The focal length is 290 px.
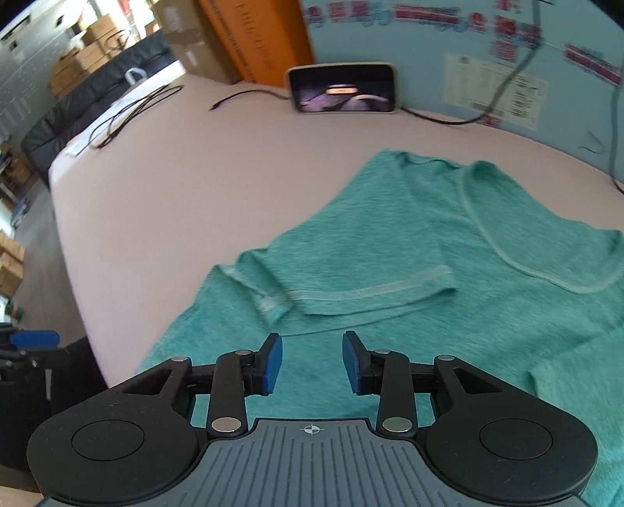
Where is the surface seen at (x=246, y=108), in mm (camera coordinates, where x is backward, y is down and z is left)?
(-450, -282, 119)

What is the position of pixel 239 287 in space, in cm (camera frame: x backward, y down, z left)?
(-25.5, 1.7, 6.6)

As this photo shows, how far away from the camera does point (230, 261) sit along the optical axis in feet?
0.916

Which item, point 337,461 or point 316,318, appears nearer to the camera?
point 337,461

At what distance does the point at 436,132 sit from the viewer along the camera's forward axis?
314 millimetres

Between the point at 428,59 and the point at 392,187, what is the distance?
0.581ft

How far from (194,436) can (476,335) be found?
0.205 metres

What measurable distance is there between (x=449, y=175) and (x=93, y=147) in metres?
0.902

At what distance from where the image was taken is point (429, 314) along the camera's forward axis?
20.9 centimetres

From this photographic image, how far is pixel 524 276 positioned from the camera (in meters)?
0.202

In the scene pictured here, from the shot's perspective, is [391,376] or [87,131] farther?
[87,131]

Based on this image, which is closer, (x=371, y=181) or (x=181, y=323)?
(x=181, y=323)

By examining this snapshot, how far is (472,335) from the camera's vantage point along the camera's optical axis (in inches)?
7.54

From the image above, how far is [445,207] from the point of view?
0.252 meters

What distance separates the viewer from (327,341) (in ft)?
0.711

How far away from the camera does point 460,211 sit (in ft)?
0.811

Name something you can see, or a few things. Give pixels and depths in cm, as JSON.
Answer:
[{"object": "folded sleeve", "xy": [351, 273], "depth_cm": 23.9}, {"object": "shirt", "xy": [410, 281], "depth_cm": 22.5}, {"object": "phone", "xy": [343, 88], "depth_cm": 33.0}, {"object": "orange box", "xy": [257, 35], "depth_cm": 34.6}]

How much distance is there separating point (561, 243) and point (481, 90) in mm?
199
